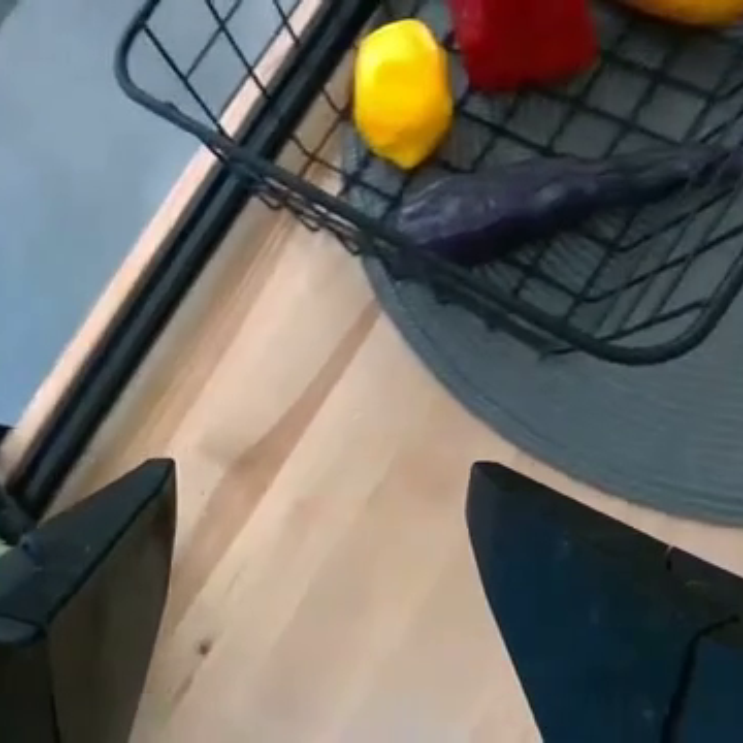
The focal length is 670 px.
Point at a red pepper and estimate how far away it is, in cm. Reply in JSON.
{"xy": [525, 40], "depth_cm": 30.3}
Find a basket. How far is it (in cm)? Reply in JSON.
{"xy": [616, 292], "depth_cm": 30.0}
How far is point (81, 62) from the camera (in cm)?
150.3
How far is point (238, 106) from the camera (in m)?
0.363
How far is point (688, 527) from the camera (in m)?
0.277
